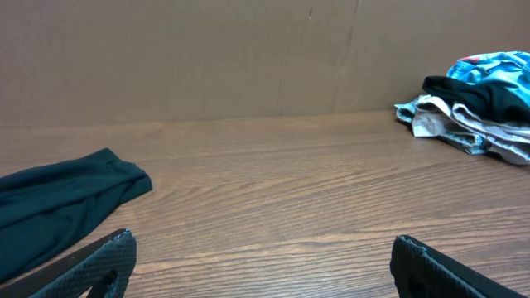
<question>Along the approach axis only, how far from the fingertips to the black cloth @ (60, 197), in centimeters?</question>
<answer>19.7</answer>
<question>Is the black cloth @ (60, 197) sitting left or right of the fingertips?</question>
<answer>left</answer>
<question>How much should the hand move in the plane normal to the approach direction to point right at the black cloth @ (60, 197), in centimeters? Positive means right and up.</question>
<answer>[-25.3, -12.5]</answer>
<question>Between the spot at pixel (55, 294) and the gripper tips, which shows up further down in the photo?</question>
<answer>the spot at pixel (55, 294)</answer>
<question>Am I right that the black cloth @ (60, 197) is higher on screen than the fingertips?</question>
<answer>yes</answer>
